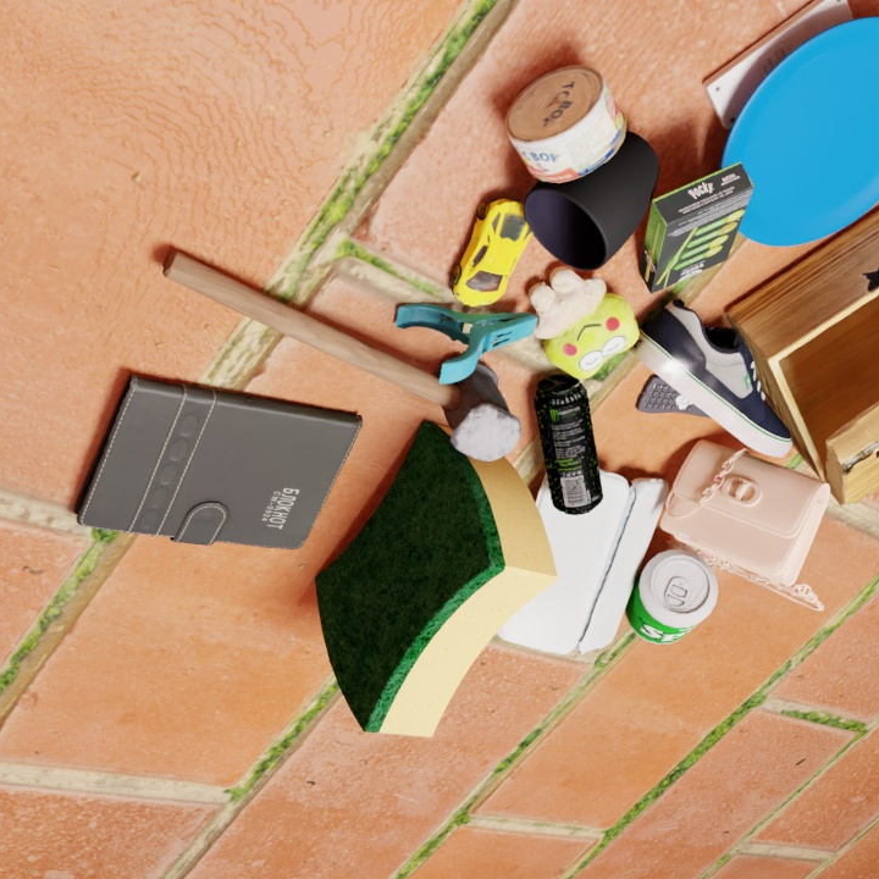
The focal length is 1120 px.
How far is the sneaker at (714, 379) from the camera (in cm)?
112.0
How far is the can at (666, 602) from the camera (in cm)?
128.9
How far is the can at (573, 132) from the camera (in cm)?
85.9
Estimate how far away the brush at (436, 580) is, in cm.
105.3
